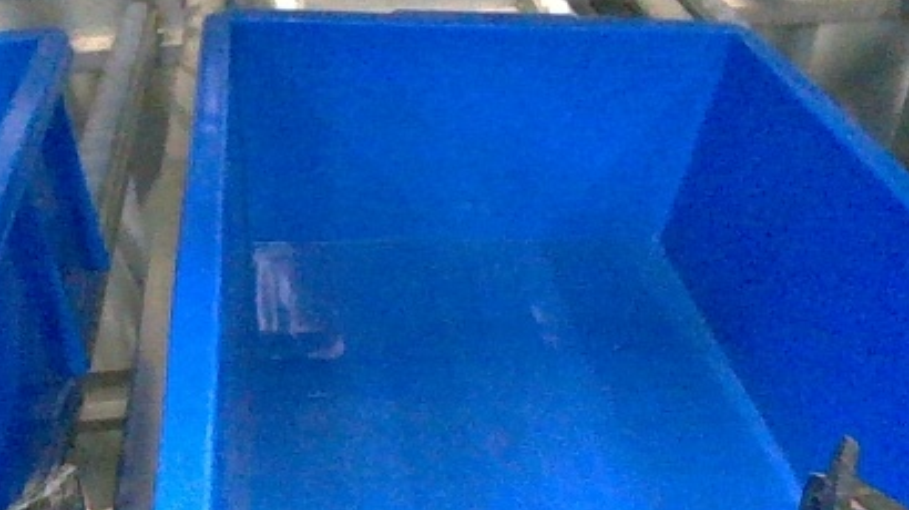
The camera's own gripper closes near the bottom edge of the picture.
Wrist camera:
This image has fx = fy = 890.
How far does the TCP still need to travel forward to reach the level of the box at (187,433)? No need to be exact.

15cm

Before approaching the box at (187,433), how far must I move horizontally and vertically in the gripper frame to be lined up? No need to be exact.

Left by 7cm / down by 11cm

